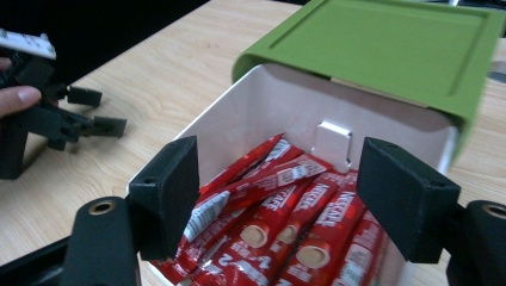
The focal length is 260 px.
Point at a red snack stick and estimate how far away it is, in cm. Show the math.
Position in the image: (326, 185)
Opposite edges: (301, 198), (319, 212)
Span in the image = sqrt((319 - 301)^2 + (212 - 198)^2) = 23 px
True span ≈ 1.6 cm
Depth = focal length * true span / span in the image = 260 * 1.6 / 23 = 18.1 cm
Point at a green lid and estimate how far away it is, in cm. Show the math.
Position in the image: (408, 50)
Opposite edges: (284, 21), (484, 80)
Span in the image = sqrt((484 - 284)^2 + (80 - 21)^2) = 209 px
True span ≈ 13.7 cm
Depth = focal length * true span / span in the image = 260 * 13.7 / 209 = 17.0 cm
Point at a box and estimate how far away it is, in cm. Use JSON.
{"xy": [369, 68], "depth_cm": 16.0}
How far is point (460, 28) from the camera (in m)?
0.179
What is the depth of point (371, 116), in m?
0.168
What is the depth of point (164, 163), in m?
0.077
